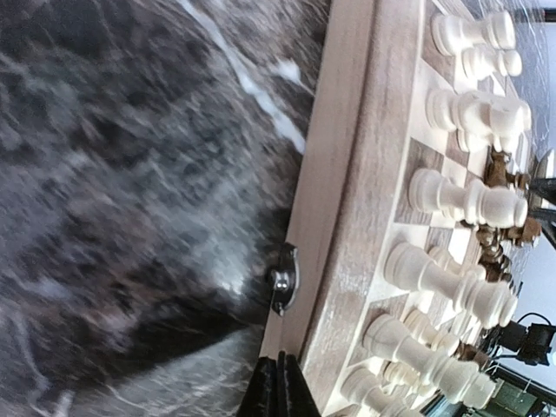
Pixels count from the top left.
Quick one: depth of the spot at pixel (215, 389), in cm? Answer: 10.6 centimetres
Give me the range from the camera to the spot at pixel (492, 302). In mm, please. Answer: 97 millimetres
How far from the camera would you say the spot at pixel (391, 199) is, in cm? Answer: 10.1 centimetres
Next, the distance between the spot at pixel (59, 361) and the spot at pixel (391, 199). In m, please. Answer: 0.126 metres
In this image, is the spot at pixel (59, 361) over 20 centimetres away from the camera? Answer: no
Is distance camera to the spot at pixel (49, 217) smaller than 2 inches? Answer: no
